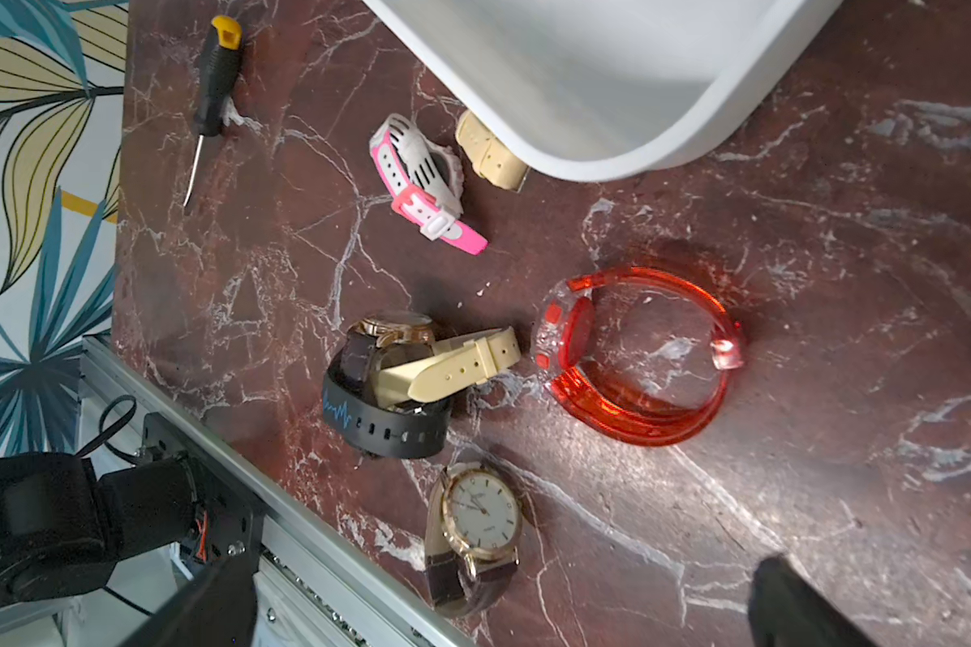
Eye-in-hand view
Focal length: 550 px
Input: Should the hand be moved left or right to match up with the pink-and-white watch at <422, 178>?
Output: Left
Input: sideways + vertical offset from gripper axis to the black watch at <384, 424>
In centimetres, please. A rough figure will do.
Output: Left by 5cm and down by 8cm
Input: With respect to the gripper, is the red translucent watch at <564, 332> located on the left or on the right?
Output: Right
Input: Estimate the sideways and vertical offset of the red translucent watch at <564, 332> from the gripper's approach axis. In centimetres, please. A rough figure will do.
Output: Right by 3cm and down by 3cm
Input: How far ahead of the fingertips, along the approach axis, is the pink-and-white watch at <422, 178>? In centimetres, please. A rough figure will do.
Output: 19cm
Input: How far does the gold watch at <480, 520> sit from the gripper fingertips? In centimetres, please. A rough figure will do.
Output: 16cm
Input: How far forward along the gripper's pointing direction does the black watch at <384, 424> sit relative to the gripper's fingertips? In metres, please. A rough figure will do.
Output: 0.13m
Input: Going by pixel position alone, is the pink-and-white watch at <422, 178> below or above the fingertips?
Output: Above
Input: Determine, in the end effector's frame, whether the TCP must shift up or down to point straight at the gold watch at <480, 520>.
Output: Down
